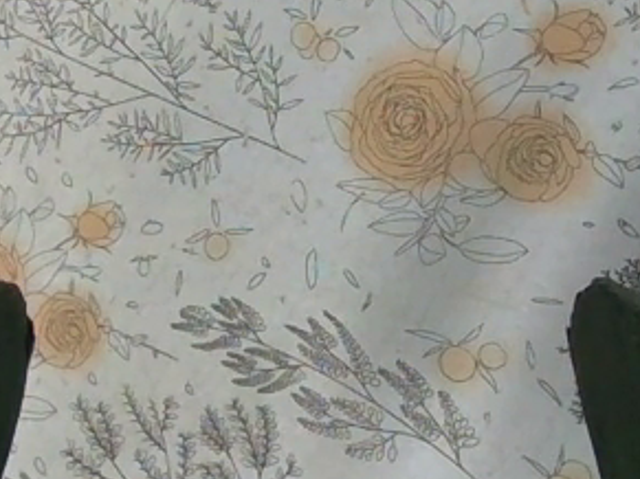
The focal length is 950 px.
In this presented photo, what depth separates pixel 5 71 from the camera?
356 millimetres

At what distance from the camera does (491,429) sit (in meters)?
0.29

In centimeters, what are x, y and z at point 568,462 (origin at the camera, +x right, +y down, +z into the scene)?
(7.3, 6.5, 28.3)

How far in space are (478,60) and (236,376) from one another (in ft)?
0.42

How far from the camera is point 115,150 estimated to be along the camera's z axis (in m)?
0.34

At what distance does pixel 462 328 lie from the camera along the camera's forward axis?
296mm

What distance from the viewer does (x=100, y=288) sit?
1.103 feet

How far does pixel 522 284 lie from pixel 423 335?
0.113 feet

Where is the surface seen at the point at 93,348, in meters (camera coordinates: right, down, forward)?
(-0.080, 0.038, 0.335)

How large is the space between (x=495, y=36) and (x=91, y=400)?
0.18m

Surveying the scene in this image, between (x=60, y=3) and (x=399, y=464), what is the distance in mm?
206

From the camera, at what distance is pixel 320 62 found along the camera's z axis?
0.32 metres

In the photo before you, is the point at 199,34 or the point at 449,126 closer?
the point at 449,126

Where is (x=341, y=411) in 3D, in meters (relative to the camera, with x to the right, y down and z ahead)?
(0.007, 0.054, 0.306)

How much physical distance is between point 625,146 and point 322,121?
0.316ft

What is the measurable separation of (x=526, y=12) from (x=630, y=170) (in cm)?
5.9

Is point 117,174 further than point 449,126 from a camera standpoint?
Yes

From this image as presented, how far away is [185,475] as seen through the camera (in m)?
0.32

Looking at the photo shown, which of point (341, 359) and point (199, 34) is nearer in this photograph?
point (341, 359)

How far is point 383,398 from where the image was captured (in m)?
0.30

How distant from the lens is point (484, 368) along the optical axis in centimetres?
29.3
